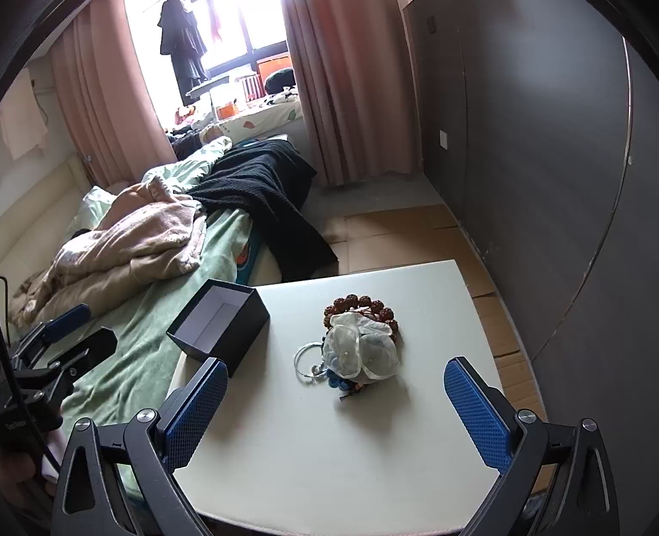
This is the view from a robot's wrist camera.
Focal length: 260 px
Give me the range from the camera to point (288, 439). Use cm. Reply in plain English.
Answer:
In camera coordinates, point (288, 439) has a depth of 23.9 cm.
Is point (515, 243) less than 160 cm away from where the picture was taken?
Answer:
Yep
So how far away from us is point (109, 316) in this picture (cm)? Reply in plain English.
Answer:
From the viewpoint of this photo, point (109, 316) is 47.9 cm away.
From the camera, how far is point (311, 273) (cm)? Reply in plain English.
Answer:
Point (311, 273) has a depth from the camera of 109.8 cm.
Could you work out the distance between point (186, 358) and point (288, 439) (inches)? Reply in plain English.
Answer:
Measured in 3D, the distance from point (186, 358) to point (288, 439) is 8.3 in.
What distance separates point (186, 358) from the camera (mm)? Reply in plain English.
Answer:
The z-distance from the camera to point (186, 358) is 346 mm.
